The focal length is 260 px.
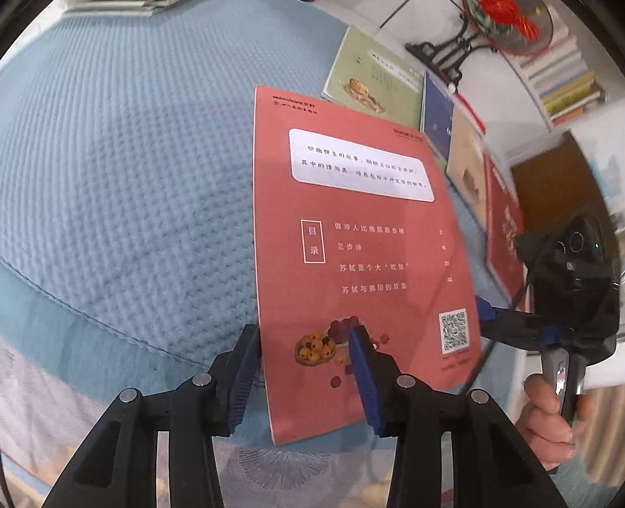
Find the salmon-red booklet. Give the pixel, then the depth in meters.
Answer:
(361, 255), 0.155 meters

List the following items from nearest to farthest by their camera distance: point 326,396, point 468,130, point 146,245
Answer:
point 146,245 < point 326,396 < point 468,130

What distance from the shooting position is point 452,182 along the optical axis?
0.790ft

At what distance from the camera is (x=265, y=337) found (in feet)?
0.395

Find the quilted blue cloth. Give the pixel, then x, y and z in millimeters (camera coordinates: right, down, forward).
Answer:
[112, 177], at (-103, -42, 99)

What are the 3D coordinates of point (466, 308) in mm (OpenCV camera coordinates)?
(132, 45, 186)

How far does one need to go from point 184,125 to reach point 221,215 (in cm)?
6.4

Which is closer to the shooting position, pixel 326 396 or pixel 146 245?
pixel 146 245

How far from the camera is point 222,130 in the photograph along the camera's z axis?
0.443ft

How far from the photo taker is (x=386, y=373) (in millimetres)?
82

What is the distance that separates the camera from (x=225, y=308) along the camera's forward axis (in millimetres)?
115

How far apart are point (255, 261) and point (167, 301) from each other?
0.048 meters

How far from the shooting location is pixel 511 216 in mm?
321

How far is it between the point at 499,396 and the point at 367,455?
8.89 inches

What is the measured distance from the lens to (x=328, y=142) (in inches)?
6.65

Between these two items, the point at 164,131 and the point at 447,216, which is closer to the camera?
the point at 164,131

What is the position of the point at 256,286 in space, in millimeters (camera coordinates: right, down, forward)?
(-28, 16, 125)

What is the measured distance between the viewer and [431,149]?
0.233 m

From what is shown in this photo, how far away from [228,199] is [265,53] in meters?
0.151
